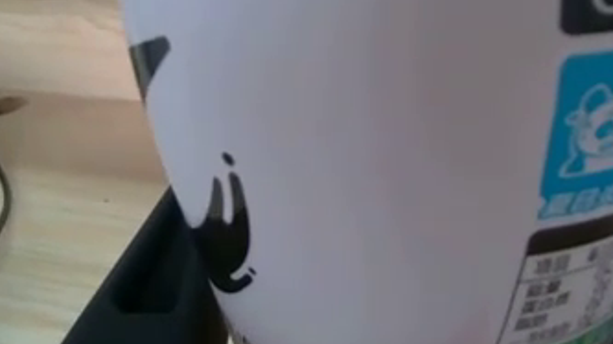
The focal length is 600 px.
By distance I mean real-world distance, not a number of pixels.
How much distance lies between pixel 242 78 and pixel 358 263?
23 mm

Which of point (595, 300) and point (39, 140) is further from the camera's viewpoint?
point (39, 140)

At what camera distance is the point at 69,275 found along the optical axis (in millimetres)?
386

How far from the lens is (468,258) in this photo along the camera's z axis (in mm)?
61

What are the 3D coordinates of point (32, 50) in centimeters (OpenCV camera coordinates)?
(-27.2, -12.2, 62.6)

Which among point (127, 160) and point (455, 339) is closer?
point (455, 339)

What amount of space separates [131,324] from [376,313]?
0.034 m

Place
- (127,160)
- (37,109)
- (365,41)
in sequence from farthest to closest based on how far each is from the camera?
(37,109)
(127,160)
(365,41)

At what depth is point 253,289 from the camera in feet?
0.240

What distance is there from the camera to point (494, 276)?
2.48 inches

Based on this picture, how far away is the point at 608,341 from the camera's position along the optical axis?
0.261 feet

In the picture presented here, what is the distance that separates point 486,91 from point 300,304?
0.109 ft

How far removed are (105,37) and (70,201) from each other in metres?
0.194

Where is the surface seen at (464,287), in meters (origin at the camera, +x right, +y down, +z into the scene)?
(0.017, 0.012, 0.064)

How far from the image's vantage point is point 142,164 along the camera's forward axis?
1.614 feet

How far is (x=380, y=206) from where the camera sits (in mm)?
59

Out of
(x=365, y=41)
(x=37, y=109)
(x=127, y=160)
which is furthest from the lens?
(x=37, y=109)

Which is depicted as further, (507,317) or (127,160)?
(127,160)

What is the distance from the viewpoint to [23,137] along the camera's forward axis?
0.560m

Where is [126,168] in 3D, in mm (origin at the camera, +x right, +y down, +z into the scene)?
(-140, -3, 489)

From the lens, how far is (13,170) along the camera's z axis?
50.7 centimetres

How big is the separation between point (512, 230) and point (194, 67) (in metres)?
0.035

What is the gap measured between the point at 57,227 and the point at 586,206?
423 millimetres
